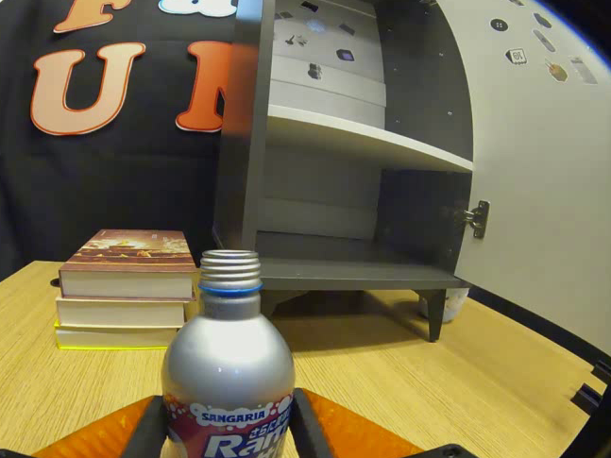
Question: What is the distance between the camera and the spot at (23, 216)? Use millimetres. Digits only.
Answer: 138

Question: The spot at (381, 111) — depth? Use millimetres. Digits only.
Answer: 173

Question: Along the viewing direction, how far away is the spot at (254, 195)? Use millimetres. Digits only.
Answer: 80

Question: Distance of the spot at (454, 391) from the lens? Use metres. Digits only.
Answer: 0.09

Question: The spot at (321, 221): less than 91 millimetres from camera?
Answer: no

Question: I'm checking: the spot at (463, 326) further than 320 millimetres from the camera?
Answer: no

